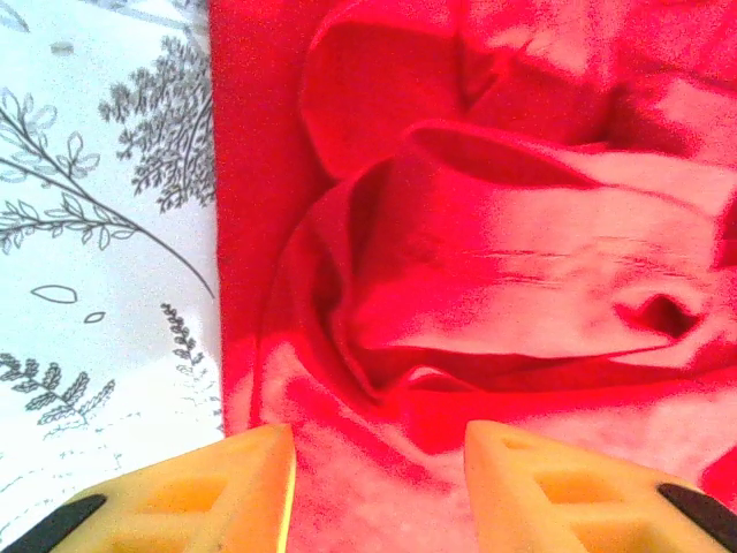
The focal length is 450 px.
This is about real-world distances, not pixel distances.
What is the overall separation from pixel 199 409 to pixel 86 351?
0.097 feet

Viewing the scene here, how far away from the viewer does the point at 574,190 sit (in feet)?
0.368

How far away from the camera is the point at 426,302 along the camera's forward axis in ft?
0.365

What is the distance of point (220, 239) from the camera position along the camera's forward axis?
0.369ft

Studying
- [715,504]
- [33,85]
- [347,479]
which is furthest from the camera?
[347,479]

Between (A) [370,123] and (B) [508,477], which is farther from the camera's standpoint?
(A) [370,123]

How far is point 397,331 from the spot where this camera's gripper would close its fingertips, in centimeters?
2.8

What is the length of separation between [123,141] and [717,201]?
15.3cm

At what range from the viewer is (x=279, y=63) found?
112mm

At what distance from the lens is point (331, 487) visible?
120mm

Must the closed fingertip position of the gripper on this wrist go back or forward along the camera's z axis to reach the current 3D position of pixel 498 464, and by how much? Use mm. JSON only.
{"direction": "back", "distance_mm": 22}

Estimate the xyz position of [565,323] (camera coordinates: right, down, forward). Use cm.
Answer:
(5.3, 1.2, 12.1)

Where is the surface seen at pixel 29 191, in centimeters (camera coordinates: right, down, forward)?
(-7.5, -1.9, 9.7)

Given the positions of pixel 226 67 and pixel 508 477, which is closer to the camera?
pixel 508 477

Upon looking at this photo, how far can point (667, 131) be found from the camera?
0.132 metres

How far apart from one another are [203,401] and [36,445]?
3.6 cm

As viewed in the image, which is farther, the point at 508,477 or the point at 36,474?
the point at 36,474

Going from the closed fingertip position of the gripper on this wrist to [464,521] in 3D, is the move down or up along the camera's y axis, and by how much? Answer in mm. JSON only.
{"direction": "down", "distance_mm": 37}

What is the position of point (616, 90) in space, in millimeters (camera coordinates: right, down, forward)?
(76, -58, 138)

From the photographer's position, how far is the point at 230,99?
110 millimetres

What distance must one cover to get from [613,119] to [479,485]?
0.118 m

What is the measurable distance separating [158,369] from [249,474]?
0.053 meters

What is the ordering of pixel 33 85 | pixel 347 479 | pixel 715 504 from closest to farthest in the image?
pixel 715 504 < pixel 33 85 < pixel 347 479

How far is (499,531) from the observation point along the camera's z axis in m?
0.071

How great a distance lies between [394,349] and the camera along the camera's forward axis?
0.377 feet

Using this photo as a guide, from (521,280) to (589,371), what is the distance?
3.9 centimetres

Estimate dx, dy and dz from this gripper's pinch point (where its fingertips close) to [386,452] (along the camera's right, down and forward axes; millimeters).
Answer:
(2, 12, 25)
